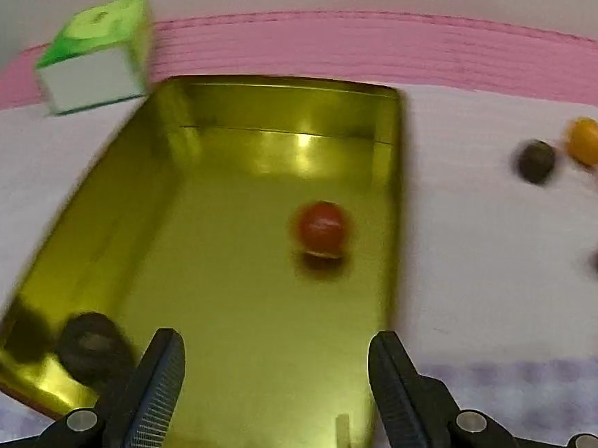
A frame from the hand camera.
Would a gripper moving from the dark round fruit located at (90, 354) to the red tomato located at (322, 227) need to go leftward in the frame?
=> no
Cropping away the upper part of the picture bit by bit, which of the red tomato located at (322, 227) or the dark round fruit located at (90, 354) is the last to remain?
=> the dark round fruit
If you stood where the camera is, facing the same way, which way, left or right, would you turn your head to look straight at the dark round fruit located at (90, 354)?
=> left
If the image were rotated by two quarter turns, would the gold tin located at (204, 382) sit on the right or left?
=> right
